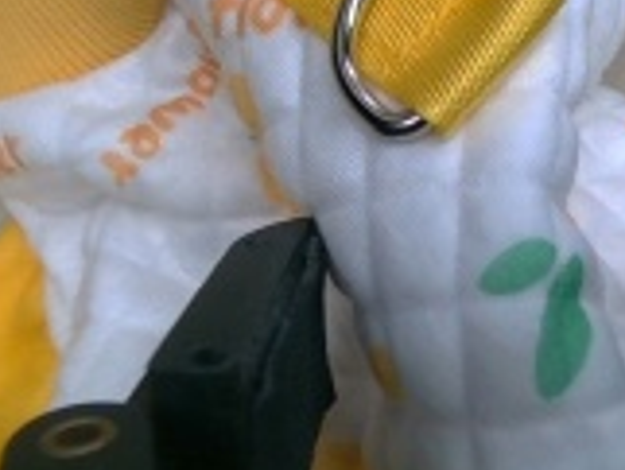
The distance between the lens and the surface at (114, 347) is 11.4 cm.
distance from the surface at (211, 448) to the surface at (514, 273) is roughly 3.1 cm
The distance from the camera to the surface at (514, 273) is 7.6 cm.
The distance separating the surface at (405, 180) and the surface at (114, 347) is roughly 5.0 cm.
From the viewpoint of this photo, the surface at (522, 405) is 7.6 cm away.
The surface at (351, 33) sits 8.8 cm from the camera.
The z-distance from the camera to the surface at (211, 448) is 6.9 cm.
